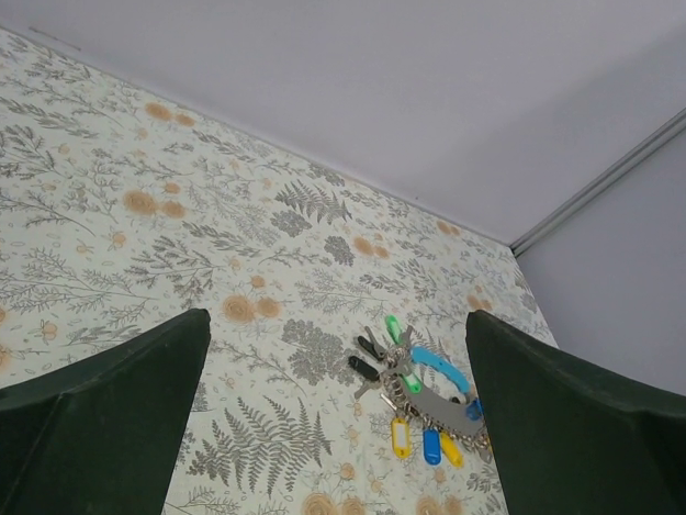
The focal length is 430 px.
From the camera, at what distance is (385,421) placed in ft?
1.740

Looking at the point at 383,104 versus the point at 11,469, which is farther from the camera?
the point at 383,104

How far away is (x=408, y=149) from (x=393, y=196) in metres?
0.104

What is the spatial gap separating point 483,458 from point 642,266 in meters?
0.575

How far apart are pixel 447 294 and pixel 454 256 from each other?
138 millimetres

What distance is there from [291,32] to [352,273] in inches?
15.08

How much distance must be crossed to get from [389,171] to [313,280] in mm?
376

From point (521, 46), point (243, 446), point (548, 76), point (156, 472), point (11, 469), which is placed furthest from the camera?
point (548, 76)

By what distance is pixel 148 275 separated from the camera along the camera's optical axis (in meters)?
0.473

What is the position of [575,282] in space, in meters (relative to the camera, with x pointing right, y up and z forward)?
(0.541, -0.059, 0.981)

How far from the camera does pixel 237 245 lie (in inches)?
22.62

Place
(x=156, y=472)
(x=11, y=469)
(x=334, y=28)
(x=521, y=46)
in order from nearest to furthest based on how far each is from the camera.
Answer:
(x=11, y=469) < (x=156, y=472) < (x=334, y=28) < (x=521, y=46)

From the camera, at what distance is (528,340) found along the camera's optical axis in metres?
0.111

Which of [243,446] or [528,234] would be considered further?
[528,234]

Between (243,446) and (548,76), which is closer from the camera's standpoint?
(243,446)

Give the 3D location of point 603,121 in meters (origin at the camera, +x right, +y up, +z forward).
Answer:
(0.532, 0.278, 0.864)

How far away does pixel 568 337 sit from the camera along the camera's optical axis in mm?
957

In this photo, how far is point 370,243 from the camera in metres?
0.752

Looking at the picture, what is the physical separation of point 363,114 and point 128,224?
0.462m

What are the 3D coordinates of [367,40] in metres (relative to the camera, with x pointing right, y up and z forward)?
(0.038, 0.346, 0.680)

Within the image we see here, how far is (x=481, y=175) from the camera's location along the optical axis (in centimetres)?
93.5

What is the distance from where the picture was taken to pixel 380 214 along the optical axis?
2.729ft

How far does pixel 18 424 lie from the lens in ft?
0.207
